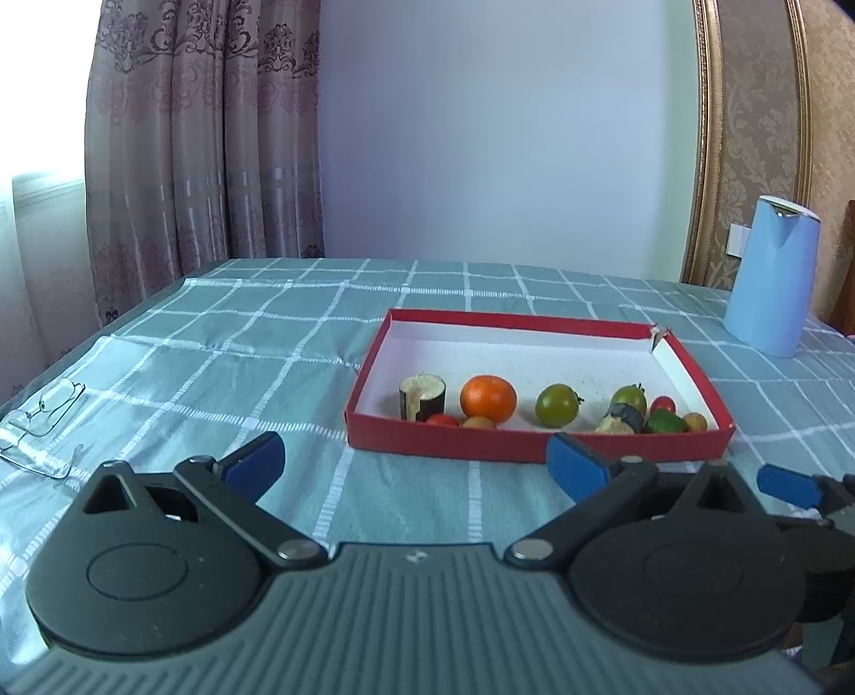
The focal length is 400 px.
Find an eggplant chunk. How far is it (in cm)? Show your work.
Position in the image: (422, 394)
Edge pixels: (399, 397), (445, 397)
Apparent size = 445 - 399 = 46 px
Real size ≈ 3.3 cm
Distance = focal length * real size / apparent size = 400 * 3.3 / 46 = 28.7 cm
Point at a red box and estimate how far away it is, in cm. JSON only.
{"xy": [535, 447], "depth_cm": 26.0}
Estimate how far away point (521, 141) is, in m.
1.060
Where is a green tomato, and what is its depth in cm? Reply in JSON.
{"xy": [557, 405], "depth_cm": 29.3}
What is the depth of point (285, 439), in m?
0.287
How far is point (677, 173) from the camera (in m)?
0.913
